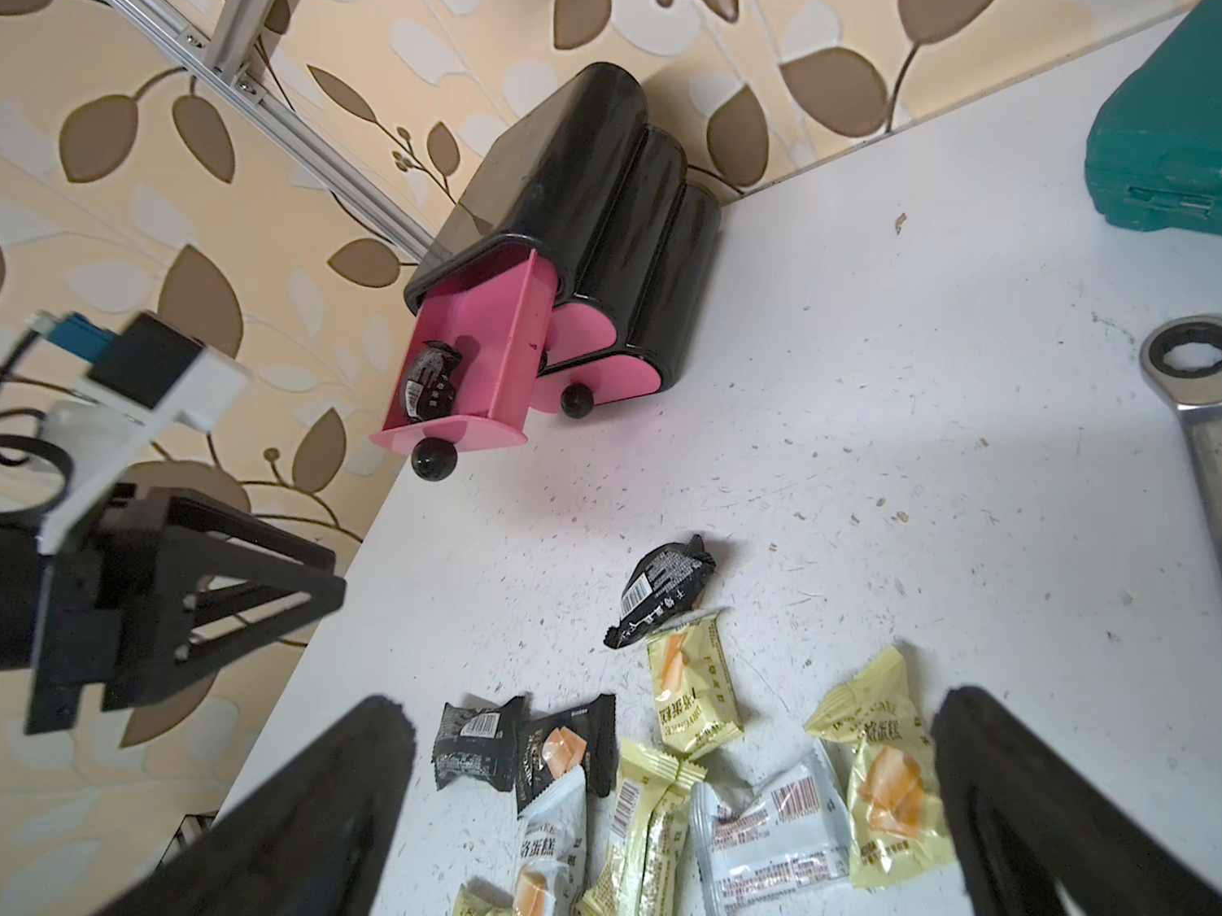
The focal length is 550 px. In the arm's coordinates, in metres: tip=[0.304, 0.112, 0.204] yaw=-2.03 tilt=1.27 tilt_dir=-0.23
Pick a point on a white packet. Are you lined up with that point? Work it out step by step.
White packet: pixel (553, 839)
Going straight down, the gripper lands at: (951, 846)
Gap right in the image ~ -0.204 m
Gap up in the image ~ 0.014 m
Image right, in the arm's axes = (cos(yaw), sin(yaw)) = (cos(-2.03), sin(-2.03)) = (-0.443, -0.896)
Image up, in the arm's axes = (-sin(yaw), cos(yaw)) = (0.896, -0.443)
Move = gap right * image right + gap up * image up = -0.204 * (-0.443, -0.896) + 0.014 * (0.896, -0.443) = (0.103, 0.177) m
Target = tip + move = (0.304, 0.112) + (0.103, 0.177) = (0.407, 0.289) m
Length of the move = sqrt(0.103**2 + 0.177**2) = 0.205 m
Lined up (within 0.02 m)? 0.205 >= 0.02, so no
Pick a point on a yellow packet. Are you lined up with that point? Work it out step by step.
Yellow packet: pixel (651, 866)
Going straight down, the gripper lands at: (951, 846)
Gap right in the image ~ -0.136 m
Gap up in the image ~ 0.001 m
Image right, in the arm's axes = (cos(yaw), sin(yaw)) = (cos(-2.03), sin(-2.03)) = (-0.443, -0.896)
Image up, in the arm's axes = (-sin(yaw), cos(yaw)) = (0.896, -0.443)
Move = gap right * image right + gap up * image up = -0.136 * (-0.443, -0.896) + 0.001 * (0.896, -0.443) = (0.061, 0.121) m
Target = tip + move = (0.304, 0.112) + (0.061, 0.121) = (0.365, 0.233) m
Length of the move = sqrt(0.061**2 + 0.121**2) = 0.136 m
Lined up (within 0.02 m)? 0.136 >= 0.02, so no
